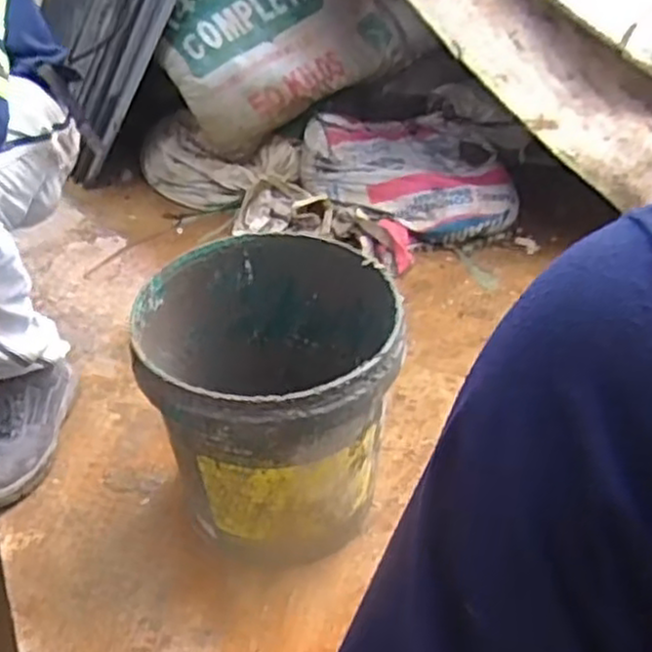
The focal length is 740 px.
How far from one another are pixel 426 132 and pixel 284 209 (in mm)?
352

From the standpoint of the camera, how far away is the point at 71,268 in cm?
140.5

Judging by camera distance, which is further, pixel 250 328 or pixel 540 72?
pixel 540 72

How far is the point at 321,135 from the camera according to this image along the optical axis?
1.55 meters

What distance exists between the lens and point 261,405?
701 millimetres

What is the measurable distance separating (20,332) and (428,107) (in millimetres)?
1040

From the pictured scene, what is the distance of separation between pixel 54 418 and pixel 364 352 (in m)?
0.47

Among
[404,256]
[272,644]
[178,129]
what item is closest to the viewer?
[272,644]

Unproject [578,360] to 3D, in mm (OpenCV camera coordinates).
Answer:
(65, 9, 198)

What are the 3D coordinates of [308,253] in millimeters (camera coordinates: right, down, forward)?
(-22, -88, 922)

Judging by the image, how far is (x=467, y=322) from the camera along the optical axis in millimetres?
1290

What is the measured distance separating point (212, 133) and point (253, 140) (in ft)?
0.29

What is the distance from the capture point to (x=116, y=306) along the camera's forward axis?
1338mm

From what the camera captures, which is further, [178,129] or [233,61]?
[178,129]

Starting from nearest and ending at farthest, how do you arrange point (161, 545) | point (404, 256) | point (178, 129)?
1. point (161, 545)
2. point (404, 256)
3. point (178, 129)

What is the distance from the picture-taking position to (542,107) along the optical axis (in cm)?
145.1

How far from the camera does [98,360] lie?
47.50 inches

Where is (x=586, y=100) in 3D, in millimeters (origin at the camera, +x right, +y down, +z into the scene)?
(491, -426, 1489)

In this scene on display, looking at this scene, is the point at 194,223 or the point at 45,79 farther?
the point at 194,223

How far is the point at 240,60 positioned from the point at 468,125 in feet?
1.66

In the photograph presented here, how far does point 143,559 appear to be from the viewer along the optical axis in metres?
0.91

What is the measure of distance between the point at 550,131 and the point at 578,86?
13.6 cm

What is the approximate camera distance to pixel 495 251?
1.48 metres
